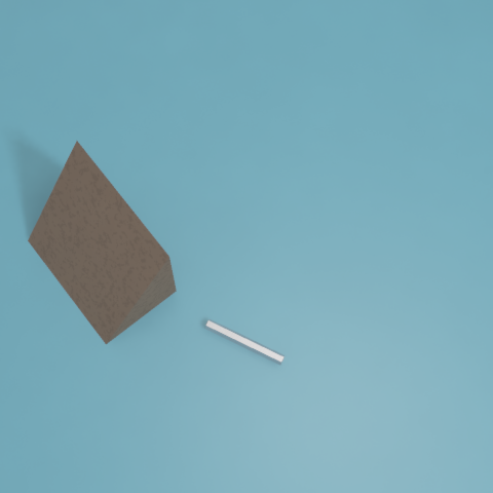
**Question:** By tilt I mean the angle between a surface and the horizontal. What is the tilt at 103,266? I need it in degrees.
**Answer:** 58

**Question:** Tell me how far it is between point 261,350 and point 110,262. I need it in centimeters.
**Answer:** 7.4

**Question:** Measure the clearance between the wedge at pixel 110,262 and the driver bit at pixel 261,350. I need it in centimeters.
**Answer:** 1.9

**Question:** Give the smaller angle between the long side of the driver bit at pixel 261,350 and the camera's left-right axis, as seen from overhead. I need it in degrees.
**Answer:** 26

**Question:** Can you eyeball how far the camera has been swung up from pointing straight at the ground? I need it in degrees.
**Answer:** 15

